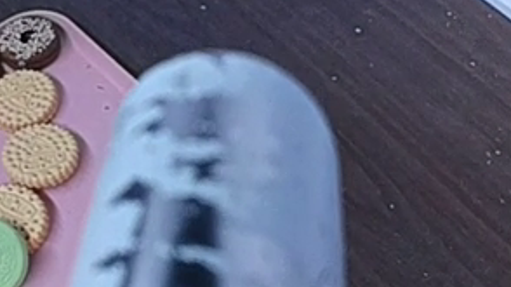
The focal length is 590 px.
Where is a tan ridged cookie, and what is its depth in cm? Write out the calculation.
Location: (40, 152)
Opposite edges: (2, 156), (79, 156)
Size in the image = 79 - 2 = 77 px
Actual size ≈ 4.8 cm
Depth = focal length × actual size / size in the image = 590 × 4.8 / 77 = 36.8 cm
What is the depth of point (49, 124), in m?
0.366
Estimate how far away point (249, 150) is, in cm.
8.5
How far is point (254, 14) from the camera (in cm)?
45.3
